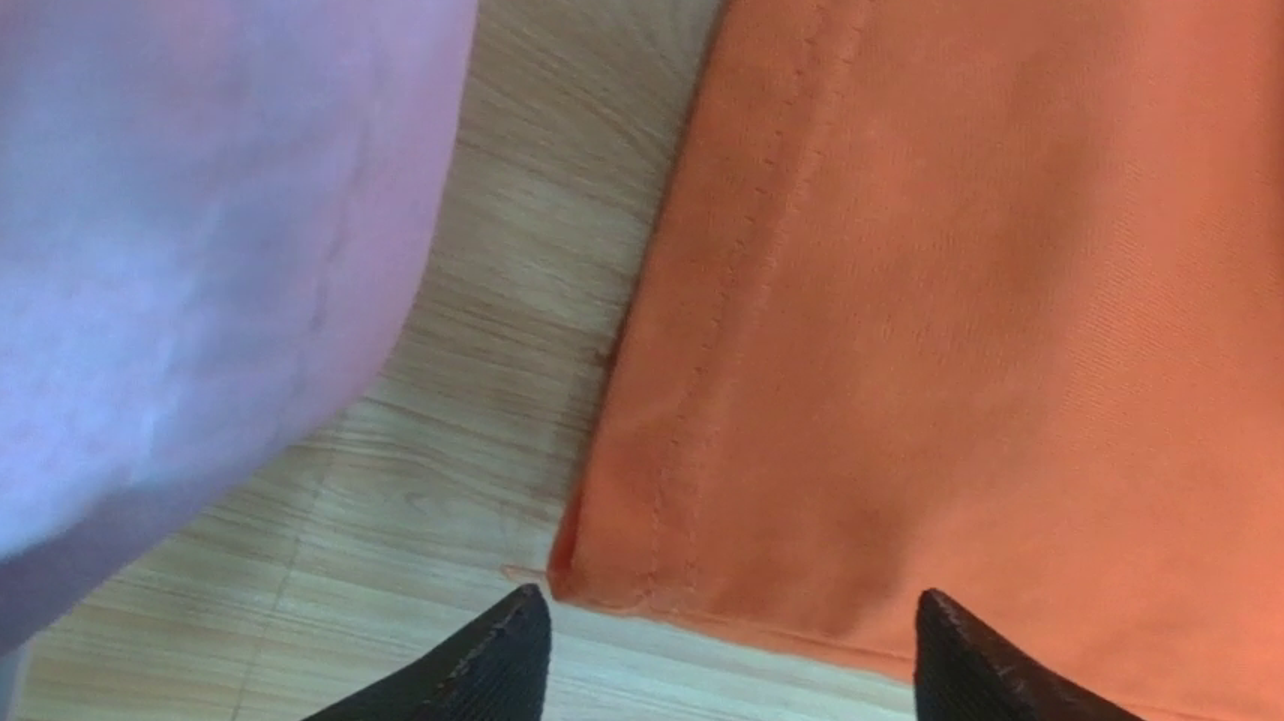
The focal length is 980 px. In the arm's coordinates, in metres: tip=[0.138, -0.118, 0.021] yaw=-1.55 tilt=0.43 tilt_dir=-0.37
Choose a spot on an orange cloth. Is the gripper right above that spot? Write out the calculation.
Orange cloth: pixel (1149, 341)
Spot straight below the gripper: (709, 548)
Offset right in the picture ≈ 0.074 m
Offset up in the picture ≈ 0.033 m
Picture right, in the arm's axes = (cos(yaw), sin(yaw)) = (cos(-1.55), sin(-1.55)) = (0.021, -1.000)
Picture up, in the arm's axes = (-sin(yaw), cos(yaw)) = (1.000, 0.021)
Move = offset right × picture right + offset up × picture up = 0.074 × (0.021, -1.000) + 0.033 × (1.000, 0.021) = (0.035, -0.073) m
New position = tip + move = (0.138, -0.118) + (0.035, -0.073) = (0.173, -0.191) m
Distance to move = √(0.035² + (-0.073)²) = 0.081 m
Lined up (within 0.02 m)? 0.081 ≥ 0.02, so no
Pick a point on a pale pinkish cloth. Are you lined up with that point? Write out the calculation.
Pale pinkish cloth: pixel (110, 138)
Spot straight below the gripper: (709, 548)
Offset right in the picture ≈ -0.070 m
Offset up in the picture ≈ 0.070 m
Picture right, in the arm's axes = (cos(yaw), sin(yaw)) = (cos(-1.55), sin(-1.55)) = (0.021, -1.000)
Picture up, in the arm's axes = (-sin(yaw), cos(yaw)) = (1.000, 0.021)
Move = offset right × picture right + offset up × picture up = -0.070 × (0.021, -1.000) + 0.070 × (1.000, 0.021) = (0.069, 0.071) m
New position = tip + move = (0.138, -0.118) + (0.069, 0.071) = (0.207, -0.047) m
Distance to move = √(0.069² + 0.071²) = 0.099 m
Lined up (within 0.02 m)? 0.099 ≥ 0.02, so no
